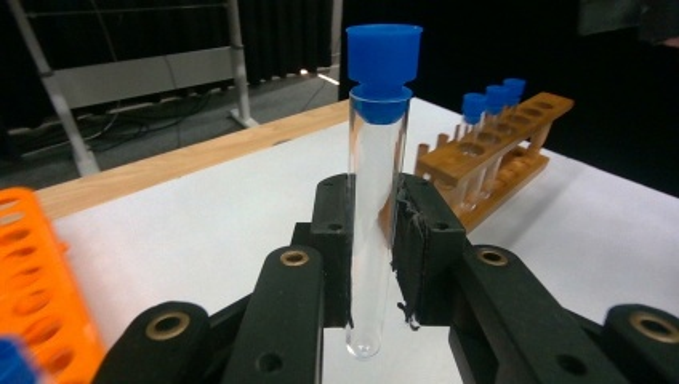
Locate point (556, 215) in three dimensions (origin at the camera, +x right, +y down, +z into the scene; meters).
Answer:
(0.218, 0.022, 0.348)

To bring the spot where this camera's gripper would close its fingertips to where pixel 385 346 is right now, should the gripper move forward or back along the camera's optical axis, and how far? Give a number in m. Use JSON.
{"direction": "forward", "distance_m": 0.113}

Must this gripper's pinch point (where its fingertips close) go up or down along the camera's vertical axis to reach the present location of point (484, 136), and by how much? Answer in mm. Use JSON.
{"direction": "up", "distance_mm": 55}

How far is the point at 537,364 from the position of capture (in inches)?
1.86

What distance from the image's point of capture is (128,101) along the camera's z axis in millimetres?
1882

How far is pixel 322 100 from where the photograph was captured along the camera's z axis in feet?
7.196

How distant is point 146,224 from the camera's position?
30.8 centimetres

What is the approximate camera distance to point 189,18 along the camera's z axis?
180.6 cm

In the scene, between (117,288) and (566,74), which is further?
(566,74)

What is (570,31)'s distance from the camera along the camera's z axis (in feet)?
2.692

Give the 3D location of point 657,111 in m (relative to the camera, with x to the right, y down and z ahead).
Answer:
(0.676, -0.174, 0.735)

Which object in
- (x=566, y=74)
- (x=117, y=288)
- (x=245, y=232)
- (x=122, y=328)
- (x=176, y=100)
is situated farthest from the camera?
(x=176, y=100)

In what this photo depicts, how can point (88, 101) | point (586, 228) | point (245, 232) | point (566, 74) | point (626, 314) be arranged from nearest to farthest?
point (626, 314) → point (245, 232) → point (586, 228) → point (566, 74) → point (88, 101)

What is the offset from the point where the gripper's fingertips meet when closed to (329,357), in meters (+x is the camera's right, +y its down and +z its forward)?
(-0.016, 0.097, 0.105)

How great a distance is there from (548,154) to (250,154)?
0.380 metres

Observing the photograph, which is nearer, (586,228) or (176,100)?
(586,228)

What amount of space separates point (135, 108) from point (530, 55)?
192.8 centimetres

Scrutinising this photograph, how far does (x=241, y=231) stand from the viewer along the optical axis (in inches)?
12.10

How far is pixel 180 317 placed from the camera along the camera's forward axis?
0.061 meters

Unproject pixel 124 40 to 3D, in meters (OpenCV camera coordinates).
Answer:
(-1.005, -0.710, 1.608)

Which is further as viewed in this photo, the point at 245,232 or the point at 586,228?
the point at 586,228

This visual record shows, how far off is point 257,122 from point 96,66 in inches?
27.93

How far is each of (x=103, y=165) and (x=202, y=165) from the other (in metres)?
1.347

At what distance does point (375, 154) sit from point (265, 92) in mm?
2313

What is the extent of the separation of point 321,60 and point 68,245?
249.0cm

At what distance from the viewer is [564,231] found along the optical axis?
32.9 cm

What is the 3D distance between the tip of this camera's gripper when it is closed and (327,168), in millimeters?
286
